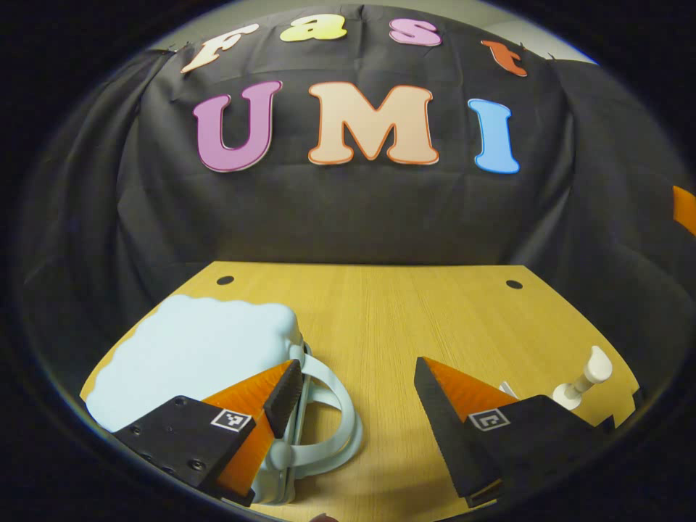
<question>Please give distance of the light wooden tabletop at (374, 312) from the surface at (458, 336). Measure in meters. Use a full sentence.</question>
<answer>The light wooden tabletop at (374, 312) and the surface at (458, 336) sit about 0.183 meters from each other.</answer>
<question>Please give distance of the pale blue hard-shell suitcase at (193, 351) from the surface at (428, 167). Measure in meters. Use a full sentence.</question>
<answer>The pale blue hard-shell suitcase at (193, 351) and the surface at (428, 167) sit about 0.645 meters from each other.</answer>
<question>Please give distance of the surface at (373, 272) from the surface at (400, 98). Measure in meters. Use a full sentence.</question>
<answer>The surface at (373, 272) and the surface at (400, 98) sit about 0.575 meters from each other.</answer>
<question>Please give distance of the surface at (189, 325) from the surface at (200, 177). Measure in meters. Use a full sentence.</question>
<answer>The surface at (189, 325) and the surface at (200, 177) sit about 0.593 meters from each other.</answer>
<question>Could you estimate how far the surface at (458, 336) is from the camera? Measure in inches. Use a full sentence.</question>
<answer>The depth of the surface at (458, 336) is 15.0 inches.</answer>
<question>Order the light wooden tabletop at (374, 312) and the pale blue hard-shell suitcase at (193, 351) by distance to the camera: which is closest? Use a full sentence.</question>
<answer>Of the pale blue hard-shell suitcase at (193, 351) and the light wooden tabletop at (374, 312), the one nearer the lens is the pale blue hard-shell suitcase.</answer>
